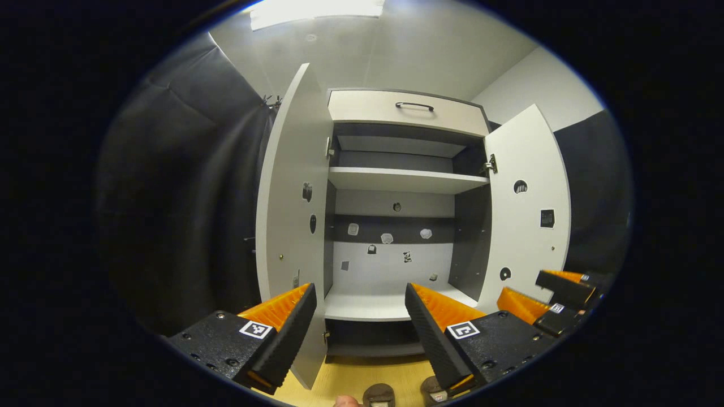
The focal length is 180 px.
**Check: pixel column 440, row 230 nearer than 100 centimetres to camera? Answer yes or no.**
Yes

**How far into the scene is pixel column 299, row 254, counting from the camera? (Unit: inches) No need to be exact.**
About 11 inches

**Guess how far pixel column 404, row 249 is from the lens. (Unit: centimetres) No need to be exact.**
About 68 centimetres

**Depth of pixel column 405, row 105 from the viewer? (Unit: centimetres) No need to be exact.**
About 45 centimetres

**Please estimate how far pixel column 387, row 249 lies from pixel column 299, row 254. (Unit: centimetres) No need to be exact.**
About 45 centimetres

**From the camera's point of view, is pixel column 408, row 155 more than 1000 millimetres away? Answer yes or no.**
No

